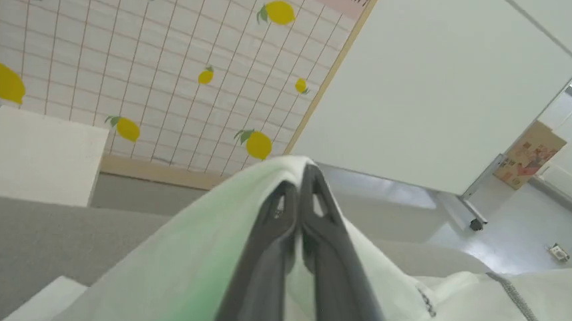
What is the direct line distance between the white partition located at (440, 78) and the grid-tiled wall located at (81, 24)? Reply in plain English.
The distance is about 113 cm.
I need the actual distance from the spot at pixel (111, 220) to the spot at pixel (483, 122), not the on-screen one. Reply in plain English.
Looks like 150 cm.
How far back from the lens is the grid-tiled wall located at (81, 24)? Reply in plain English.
Depth: 65 cm.
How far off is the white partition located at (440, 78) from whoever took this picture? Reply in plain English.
It's about 120 cm away.
